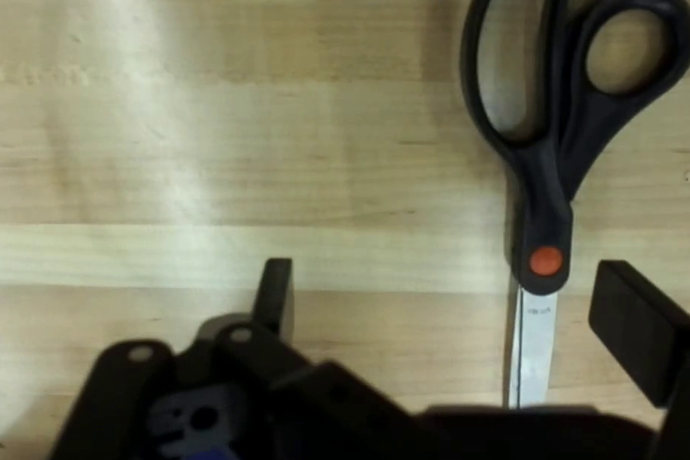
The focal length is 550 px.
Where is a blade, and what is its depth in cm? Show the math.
Pixel: (533, 335)
Edges: (512, 347), (552, 351)
Apparent span = √((552 − 512)² + (351 − 347)²) = 40 px
True span ≈ 1.5 cm
Depth = focal length × true span ÷ apparent span = 550 × 1.5 ÷ 40 = 20.6 cm
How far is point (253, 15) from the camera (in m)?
0.183
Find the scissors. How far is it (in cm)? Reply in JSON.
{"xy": [584, 112], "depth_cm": 17.8}
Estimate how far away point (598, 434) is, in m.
0.089
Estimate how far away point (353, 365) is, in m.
0.227
